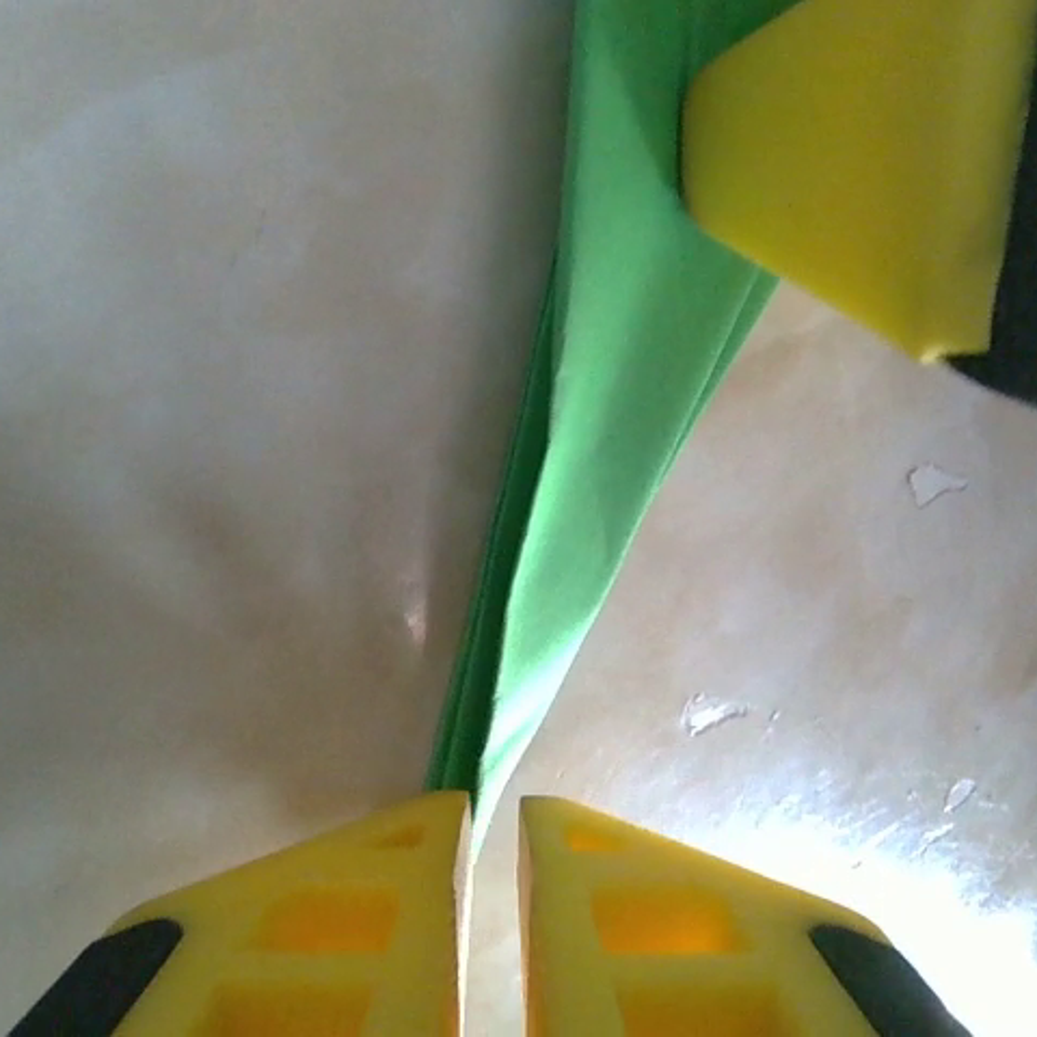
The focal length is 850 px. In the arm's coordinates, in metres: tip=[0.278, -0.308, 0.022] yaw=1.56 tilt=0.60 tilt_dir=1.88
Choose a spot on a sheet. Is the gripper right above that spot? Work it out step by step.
Sheet: at (616, 409)
Spot straight below the gripper: (462, 803)
Gap right in the image: about 0.018 m
Gap up in the image: about 0.045 m
Image right, in the arm's axes = (cos(yaw), sin(yaw)) = (cos(1.56), sin(1.56)) = (0.011, 1.000)
Image up, in the arm's axes = (-sin(yaw), cos(yaw)) = (-1.000, 0.011)
Move = gap right * image right + gap up * image up = 0.018 * (0.011, 1.000) + 0.045 * (-1.000, 0.011) = (-0.045, 0.018) m
New position = tip + move = (0.278, -0.308) + (-0.045, 0.018) = (0.233, -0.290) m
Length of the move = sqrt((-0.045)^2 + 0.018^2) = 0.048 m
Lined up (within 0.02 m)? 0.048 >= 0.02, so no
